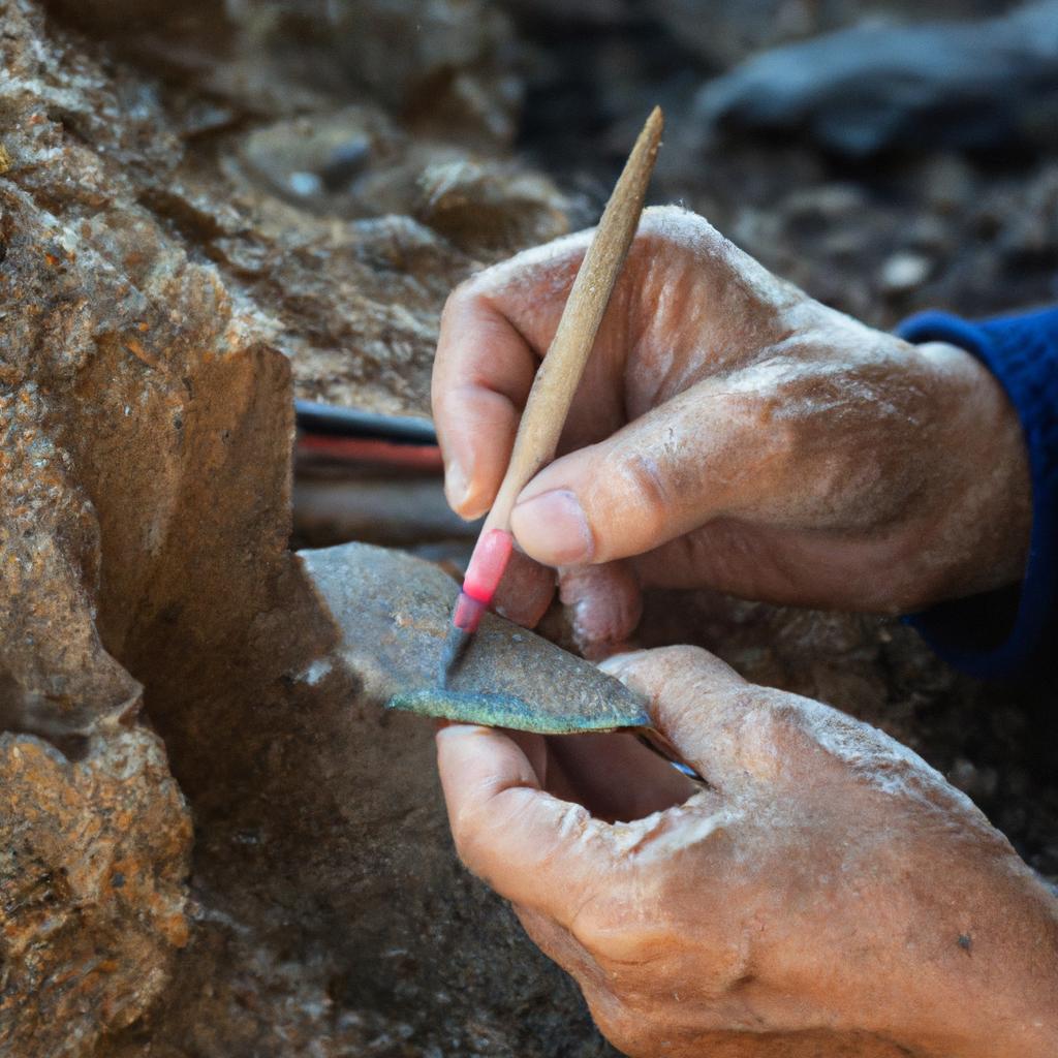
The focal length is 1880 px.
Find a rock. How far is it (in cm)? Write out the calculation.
Pixel: (485, 674)
Edges: (301, 557), (647, 724)
Size in pixels = sqrt((647 - 301)^2 + (724 - 557)^2) = 384 px
Actual size: about 9.8 cm
Distance from the camera = focal length * actual size / size in pixels = 1880 * 9.8 / 384 = 48.0 cm
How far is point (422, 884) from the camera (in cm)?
47.6
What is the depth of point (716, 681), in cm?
45.6
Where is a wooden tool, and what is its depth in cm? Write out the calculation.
Pixel: (556, 386)
Edges: (441, 682), (657, 106)
Size in pixels = sqrt((657 - 441)^2 + (682 - 106)^2) = 615 px
Actual size: about 14.6 cm
Distance from the camera = focal length * actual size / size in pixels = 1880 * 14.6 / 615 = 44.6 cm
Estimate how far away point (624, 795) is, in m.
0.474
